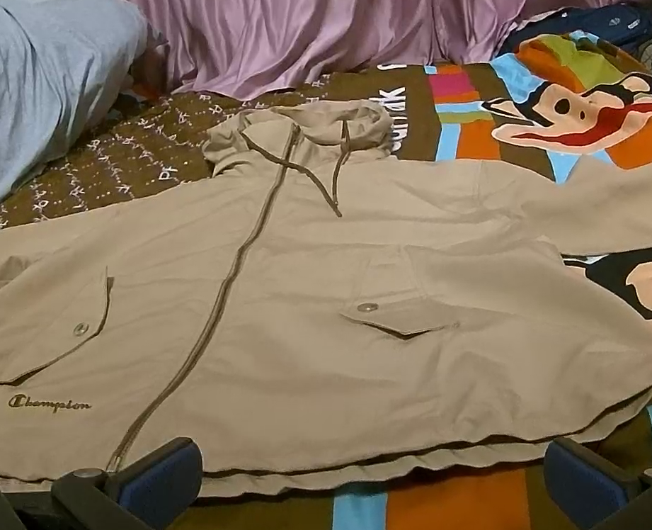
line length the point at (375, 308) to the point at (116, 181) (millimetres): 598
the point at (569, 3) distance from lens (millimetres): 1326
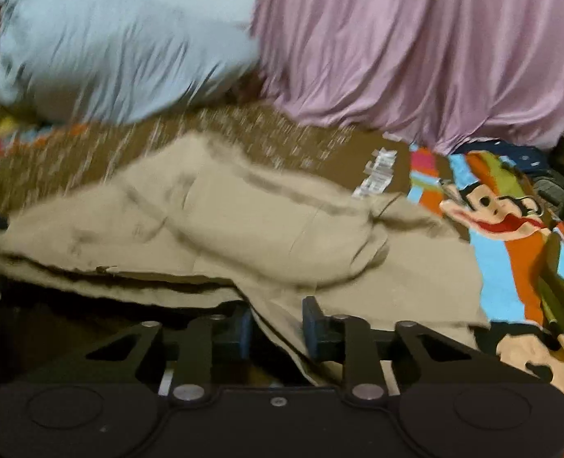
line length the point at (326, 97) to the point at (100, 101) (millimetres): 809
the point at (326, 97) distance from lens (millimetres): 1101
